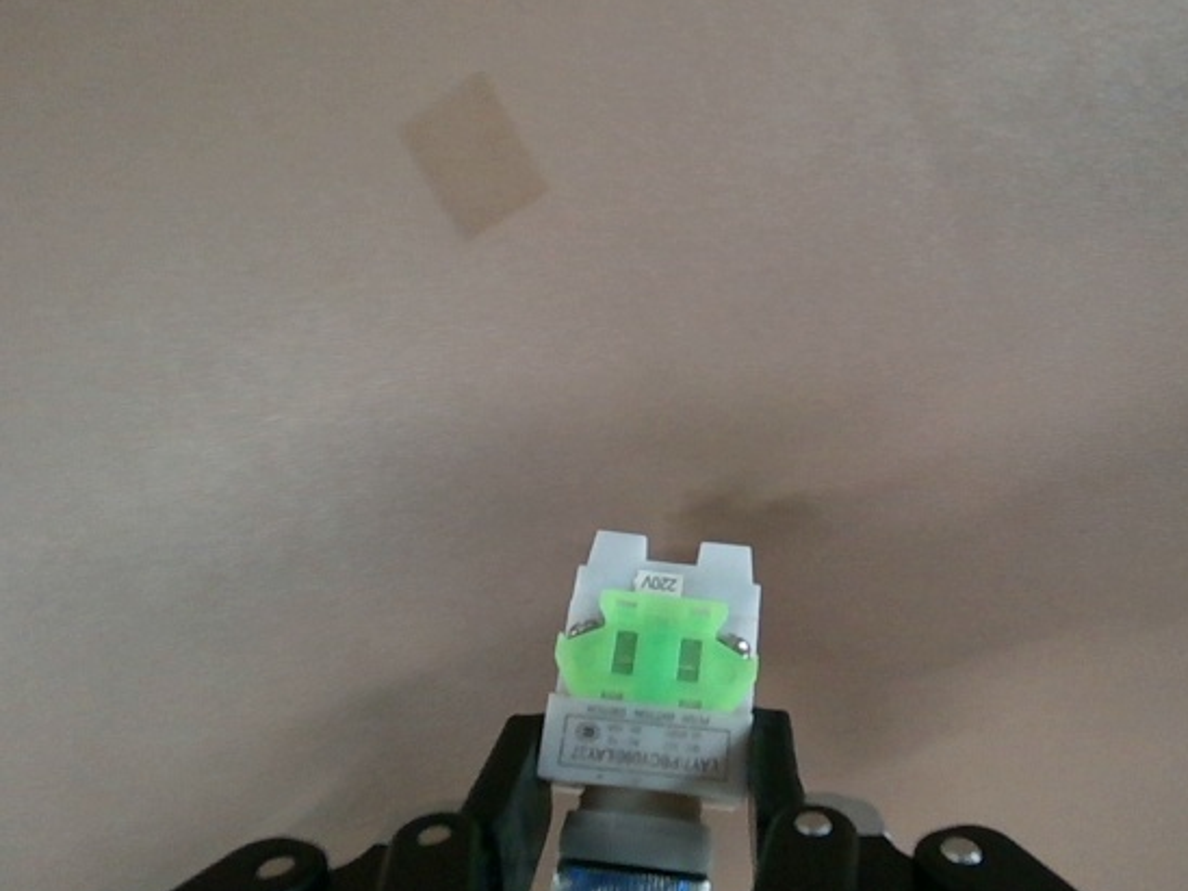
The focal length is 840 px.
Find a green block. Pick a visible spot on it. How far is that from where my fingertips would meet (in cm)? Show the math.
Where the fingertips would meet: pixel (647, 760), depth ≈ 16.4 cm
Green block: pixel (657, 651), depth ≈ 16.0 cm
Forward = object depth − fingertip depth = 16.0 − 16.4 = -0.4 cm
Right of the fingertips ≈ 0.2 cm
Down from the fingertips ≈ -2.3 cm
Straight-line distance = √(forward² + right² + down²) = √((-0.4)² + 0.2² + (-2.3)²) = 2.3 cm
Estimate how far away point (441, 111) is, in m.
0.186
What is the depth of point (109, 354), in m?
0.203
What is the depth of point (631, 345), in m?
0.192
